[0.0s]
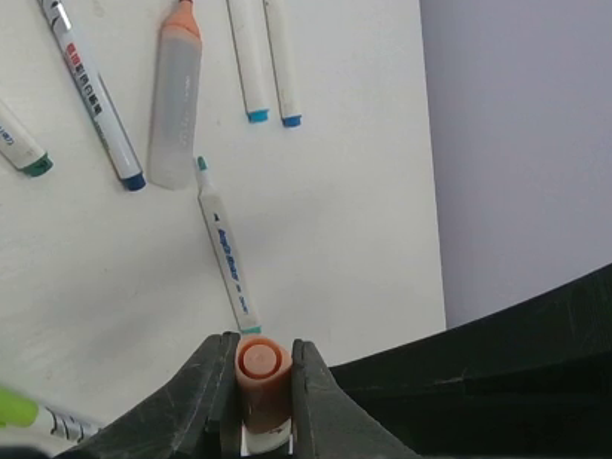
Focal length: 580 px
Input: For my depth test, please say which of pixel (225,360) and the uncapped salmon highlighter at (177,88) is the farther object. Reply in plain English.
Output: I think the uncapped salmon highlighter at (177,88).
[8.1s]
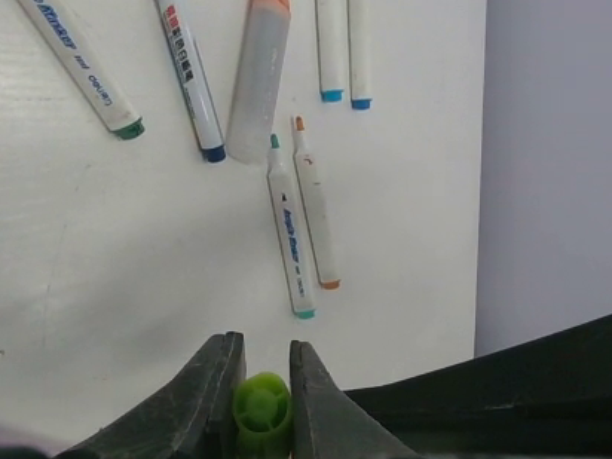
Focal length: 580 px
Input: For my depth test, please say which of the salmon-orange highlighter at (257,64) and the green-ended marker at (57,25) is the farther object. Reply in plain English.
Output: The salmon-orange highlighter is farther.
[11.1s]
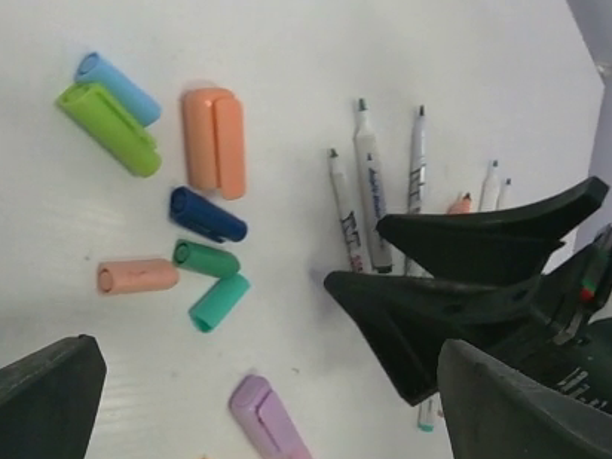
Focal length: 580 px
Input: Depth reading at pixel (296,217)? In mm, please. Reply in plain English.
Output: It's roughly 309 mm from the lens.
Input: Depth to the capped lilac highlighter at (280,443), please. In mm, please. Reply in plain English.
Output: Its depth is about 290 mm.
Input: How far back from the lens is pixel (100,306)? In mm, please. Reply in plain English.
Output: The depth is 217 mm.
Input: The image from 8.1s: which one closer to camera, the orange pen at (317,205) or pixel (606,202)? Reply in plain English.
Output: Going with the orange pen at (317,205).
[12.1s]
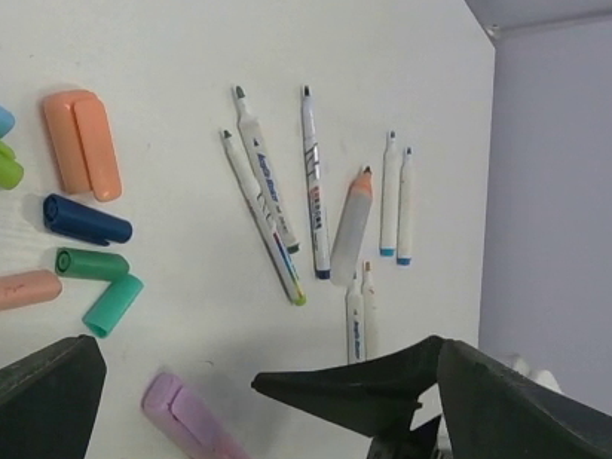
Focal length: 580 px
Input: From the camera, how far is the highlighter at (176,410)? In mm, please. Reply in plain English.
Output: Estimated at 275 mm.
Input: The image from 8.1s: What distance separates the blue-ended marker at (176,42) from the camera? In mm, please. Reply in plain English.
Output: 244 mm, roughly.
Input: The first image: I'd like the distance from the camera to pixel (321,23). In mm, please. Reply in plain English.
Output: Its depth is about 454 mm.
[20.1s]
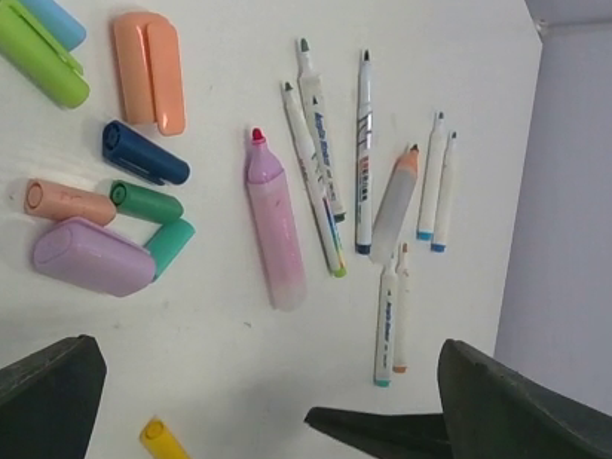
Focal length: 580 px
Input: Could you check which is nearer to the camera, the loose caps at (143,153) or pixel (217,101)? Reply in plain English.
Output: Going with the loose caps at (143,153).
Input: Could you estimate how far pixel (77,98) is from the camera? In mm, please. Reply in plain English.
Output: 201 mm, roughly.
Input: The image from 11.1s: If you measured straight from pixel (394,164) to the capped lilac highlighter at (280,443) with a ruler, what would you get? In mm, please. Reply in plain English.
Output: Estimated: 192 mm.
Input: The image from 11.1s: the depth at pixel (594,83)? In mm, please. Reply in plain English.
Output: Close to 780 mm.
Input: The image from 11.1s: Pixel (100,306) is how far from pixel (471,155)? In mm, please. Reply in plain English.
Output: Around 353 mm.
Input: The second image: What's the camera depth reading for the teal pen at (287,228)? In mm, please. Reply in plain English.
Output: Close to 324 mm.
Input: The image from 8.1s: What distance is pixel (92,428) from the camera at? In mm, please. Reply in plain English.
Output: About 222 mm from the camera.
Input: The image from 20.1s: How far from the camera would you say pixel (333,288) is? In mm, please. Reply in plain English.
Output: The depth is 390 mm.
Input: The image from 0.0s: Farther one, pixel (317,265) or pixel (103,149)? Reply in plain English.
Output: Pixel (317,265) is more distant.
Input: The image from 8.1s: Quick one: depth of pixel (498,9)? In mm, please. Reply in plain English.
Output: About 689 mm.
